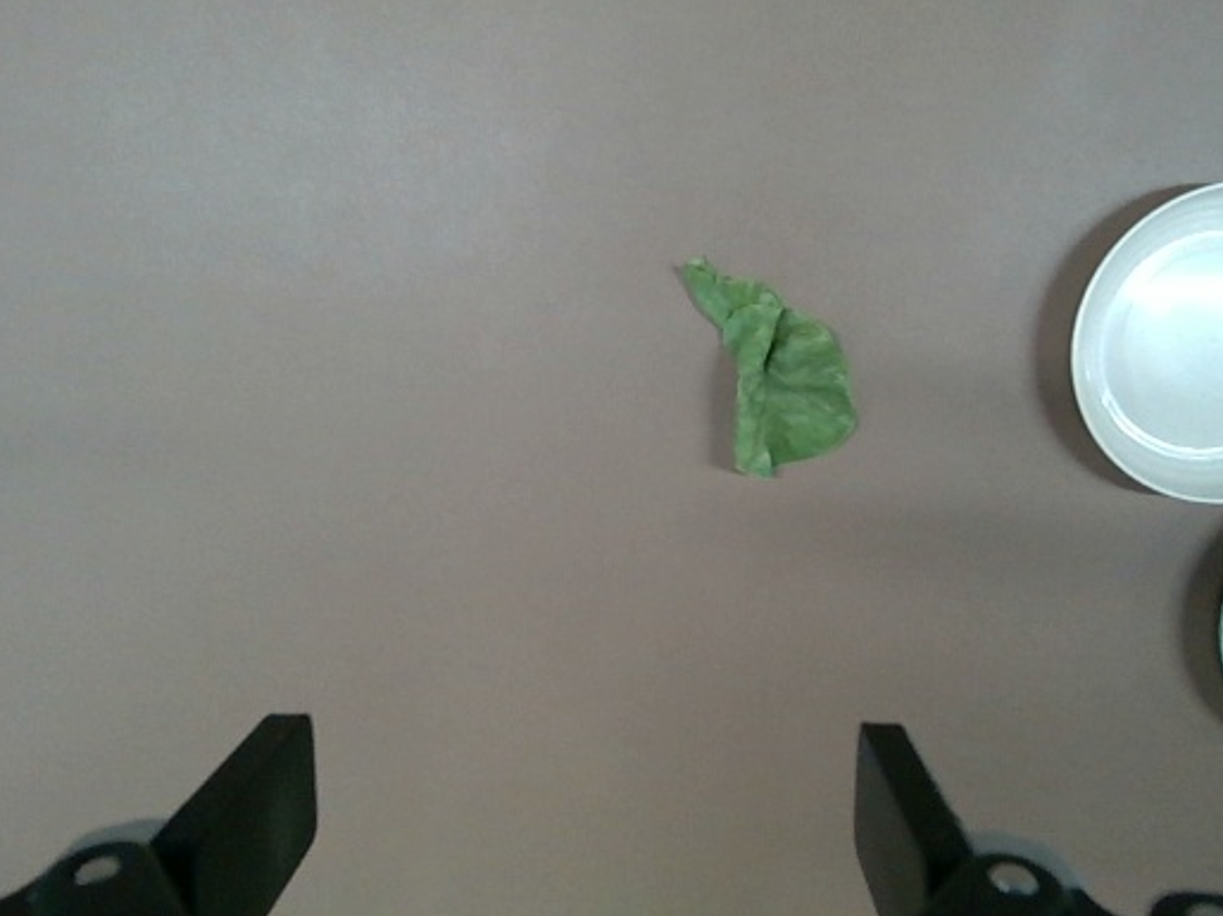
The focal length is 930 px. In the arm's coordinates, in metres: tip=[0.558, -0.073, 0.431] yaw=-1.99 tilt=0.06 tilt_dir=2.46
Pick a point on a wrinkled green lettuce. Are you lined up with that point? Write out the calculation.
Wrinkled green lettuce: at (793, 415)
Spot straight below the gripper: (639, 420)
Offset right in the picture: about 0.097 m
Offset up in the picture: about 0.003 m
Picture right, in the arm's axes = (cos(yaw), sin(yaw)) = (cos(-1.99), sin(-1.99)) = (-0.407, -0.913)
Picture up, in the arm's axes = (-sin(yaw), cos(yaw)) = (0.913, -0.407)
Move = offset right * picture right + offset up * picture up = 0.097 * (-0.407, -0.913) + 0.003 * (0.913, -0.407) = (-0.037, -0.090) m
Goal = tip + move = (0.558, -0.073) + (-0.037, -0.090) = (0.521, -0.163) m
Distance to move = sqrt((-0.037)^2 + (-0.090)^2) = 0.097 m
Lined up (within 0.02 m)? 0.097 >= 0.02, so no
